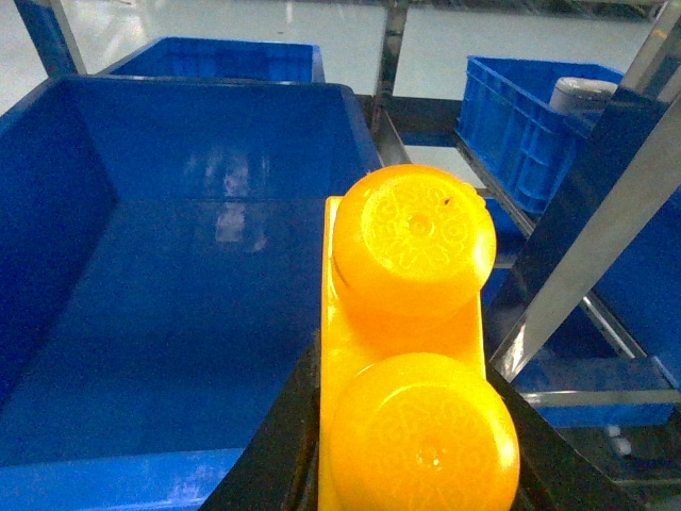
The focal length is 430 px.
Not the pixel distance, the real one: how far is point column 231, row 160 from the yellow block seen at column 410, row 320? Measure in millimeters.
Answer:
about 569 mm
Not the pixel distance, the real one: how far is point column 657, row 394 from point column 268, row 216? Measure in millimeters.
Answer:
about 512 mm
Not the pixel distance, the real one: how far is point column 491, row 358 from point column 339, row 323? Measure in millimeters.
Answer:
about 331 mm
